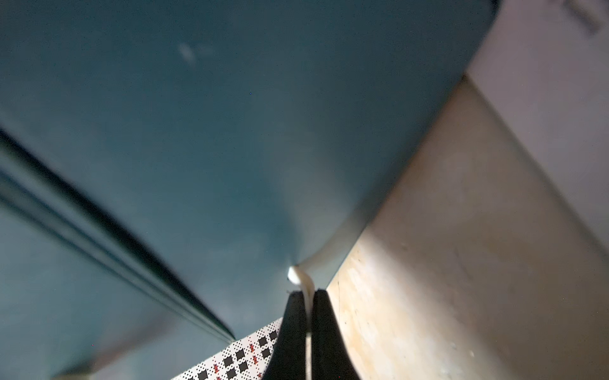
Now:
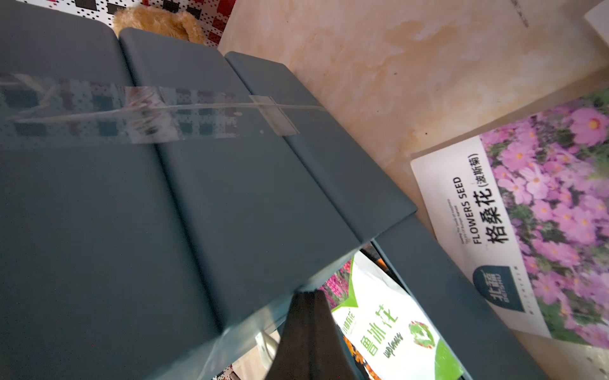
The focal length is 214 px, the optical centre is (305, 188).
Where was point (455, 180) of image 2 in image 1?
out of view
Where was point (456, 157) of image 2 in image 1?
out of view
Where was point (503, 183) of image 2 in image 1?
out of view
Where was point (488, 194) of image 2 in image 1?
out of view
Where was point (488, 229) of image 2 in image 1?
out of view
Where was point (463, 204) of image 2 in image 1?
out of view
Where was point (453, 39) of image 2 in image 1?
out of view
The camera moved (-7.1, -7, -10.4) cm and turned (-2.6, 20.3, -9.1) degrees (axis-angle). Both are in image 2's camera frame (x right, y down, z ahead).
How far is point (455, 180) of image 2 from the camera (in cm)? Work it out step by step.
Same point in image 1: out of view, so can't triangulate
Depth by eye ≈ 14.1 cm
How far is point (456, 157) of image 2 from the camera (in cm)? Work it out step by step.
Same point in image 1: out of view, so can't triangulate
Depth by eye ≈ 13.8 cm
